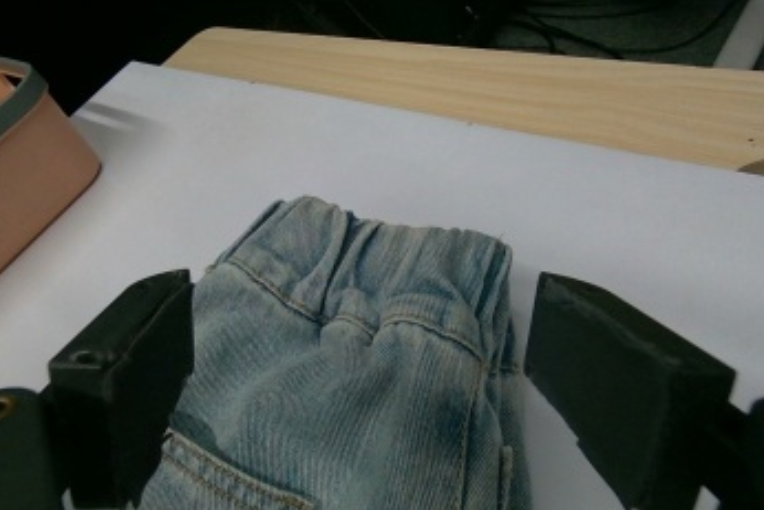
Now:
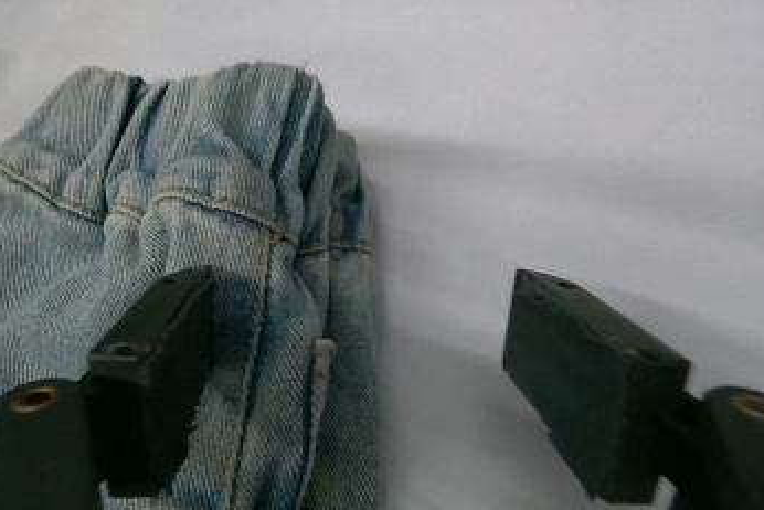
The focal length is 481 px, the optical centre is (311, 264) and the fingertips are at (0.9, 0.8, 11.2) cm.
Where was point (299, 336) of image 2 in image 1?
[492, 442]
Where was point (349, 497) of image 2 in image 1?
out of view
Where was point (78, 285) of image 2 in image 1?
[308, 371]
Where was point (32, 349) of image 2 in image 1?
[272, 417]
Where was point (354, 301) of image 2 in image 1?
[512, 413]
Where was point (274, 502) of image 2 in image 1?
out of view
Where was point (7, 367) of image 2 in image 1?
[253, 428]
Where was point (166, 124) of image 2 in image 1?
[384, 258]
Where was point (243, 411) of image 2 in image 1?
[461, 498]
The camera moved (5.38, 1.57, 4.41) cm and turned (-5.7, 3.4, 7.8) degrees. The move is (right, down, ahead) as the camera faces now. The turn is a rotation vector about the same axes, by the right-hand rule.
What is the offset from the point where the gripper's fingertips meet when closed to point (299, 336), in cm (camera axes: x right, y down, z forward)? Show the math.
In image 1: (492, 442)
Lens distortion: small
Without the rotation = (492, 442) rotated by (5.7, -3.4, -7.8) degrees = (474, 364)
Shift in x = 474 - 299 = 175 px
Pixels from centre = 474 - 311 = 163 px
Depth = (focal length * move right - pixels from centre * move ahead) / shift = (481 * 5.38 - 163 * 4.41) / 175 = (2587.78 - 718.83) / 175 = 1868.95 / 175 = 10.7 cm
Right of the camera = (x - centre x) * depth / focal length = (299 - 311) * 10.7 / 481 = -0.3 cm
Down from the camera = (y - centre y) * depth / focal length = (336 - 264) * 10.7 / 481 = 1.6 cm
From the fingertips = (right, down, depth) - fingertips = (-0.3, 1.6, 10.7) - (0.9, 0.8, 11.2) = (-1.2, 0.8, -0.5) cm
Between the fingers? yes
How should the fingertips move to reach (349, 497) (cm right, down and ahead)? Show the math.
In image 1: out of view, so can't triangulate
Estimated depth ~ 11.6 cm
Right of the camera = (x - centre x) * depth / focal length = (349 - 311) * 11.6 / 481 = 0.9 cm
Down from the camera = (y - centre y) * depth / focal length = (497 - 264) * 11.6 / 481 = 5.6 cm
From the fingertips = (right, down, depth) - fingertips = (0.9, 5.6, 11.6) - (0.9, 0.8, 11.2) = (0.0, 4.8, 0.4) cm
Between the fingers? no
